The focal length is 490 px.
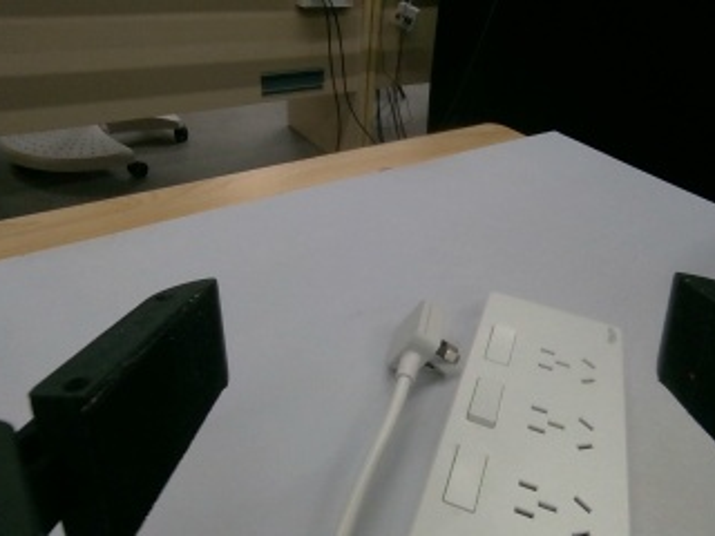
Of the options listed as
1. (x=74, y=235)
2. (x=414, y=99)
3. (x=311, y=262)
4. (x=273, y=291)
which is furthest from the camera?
(x=414, y=99)

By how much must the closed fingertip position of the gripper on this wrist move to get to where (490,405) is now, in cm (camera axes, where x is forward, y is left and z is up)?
(12.4, -4.9, -6.1)

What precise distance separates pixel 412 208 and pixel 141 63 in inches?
44.77

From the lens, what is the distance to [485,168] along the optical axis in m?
0.525

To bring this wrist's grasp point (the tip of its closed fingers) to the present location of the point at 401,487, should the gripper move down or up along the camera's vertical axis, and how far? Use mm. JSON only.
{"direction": "down", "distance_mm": 97}

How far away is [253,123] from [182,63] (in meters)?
0.897

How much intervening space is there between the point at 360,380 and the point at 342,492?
67 millimetres

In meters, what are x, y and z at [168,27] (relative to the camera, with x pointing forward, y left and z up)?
(1.270, 0.480, 0.614)

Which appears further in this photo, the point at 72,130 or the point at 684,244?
the point at 72,130

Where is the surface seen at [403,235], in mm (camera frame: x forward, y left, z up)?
(408, -39, 27)

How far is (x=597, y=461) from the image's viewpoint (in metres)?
0.216

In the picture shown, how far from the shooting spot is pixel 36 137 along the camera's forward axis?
1.719 meters

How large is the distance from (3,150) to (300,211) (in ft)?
6.243

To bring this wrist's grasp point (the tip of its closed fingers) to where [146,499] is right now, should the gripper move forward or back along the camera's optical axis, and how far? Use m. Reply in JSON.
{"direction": "back", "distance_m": 0.039}

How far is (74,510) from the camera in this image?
6.4cm

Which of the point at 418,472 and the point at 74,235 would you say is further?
the point at 74,235

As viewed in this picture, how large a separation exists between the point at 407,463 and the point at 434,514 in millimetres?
46

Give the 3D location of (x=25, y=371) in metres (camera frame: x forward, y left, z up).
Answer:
(0.277, 0.181, -0.057)

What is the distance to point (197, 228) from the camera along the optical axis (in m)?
0.399

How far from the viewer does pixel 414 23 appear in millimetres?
1588

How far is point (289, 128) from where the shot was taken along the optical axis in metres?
2.199

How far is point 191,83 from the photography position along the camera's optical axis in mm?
1371

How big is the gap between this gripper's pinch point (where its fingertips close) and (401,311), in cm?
21.9

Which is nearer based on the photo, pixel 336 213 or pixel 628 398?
pixel 628 398

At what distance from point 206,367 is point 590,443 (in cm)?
20.3

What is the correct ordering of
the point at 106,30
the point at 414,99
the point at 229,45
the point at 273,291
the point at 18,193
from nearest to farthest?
1. the point at 273,291
2. the point at 106,30
3. the point at 229,45
4. the point at 18,193
5. the point at 414,99

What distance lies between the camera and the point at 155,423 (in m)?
0.075
